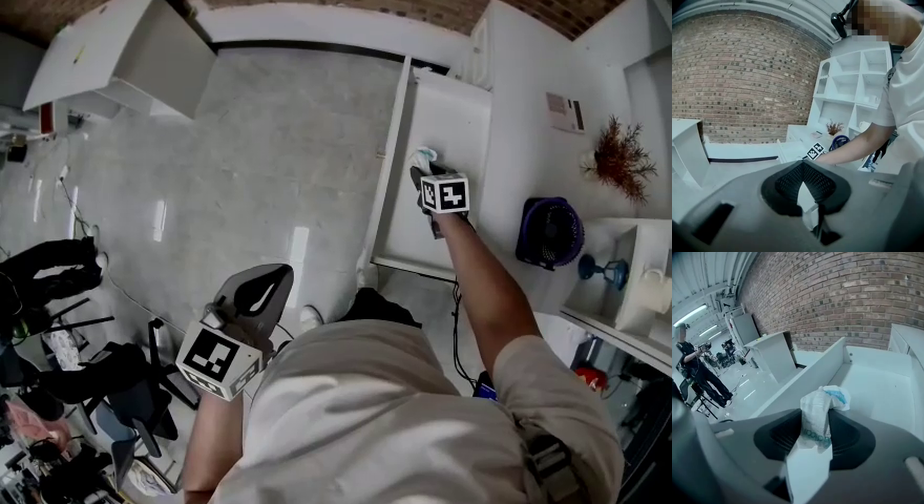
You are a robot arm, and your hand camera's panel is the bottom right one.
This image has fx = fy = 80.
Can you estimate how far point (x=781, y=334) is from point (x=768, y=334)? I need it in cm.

About 93.1 centimetres, straight-line.

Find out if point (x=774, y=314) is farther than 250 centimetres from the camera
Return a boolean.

false

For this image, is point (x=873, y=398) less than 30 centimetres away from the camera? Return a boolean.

true

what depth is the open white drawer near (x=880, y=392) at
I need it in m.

Roughly 0.167 metres from the viewpoint.

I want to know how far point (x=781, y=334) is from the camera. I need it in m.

1.218 metres or so.

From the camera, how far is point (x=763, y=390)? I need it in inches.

Close to 58.4 inches.

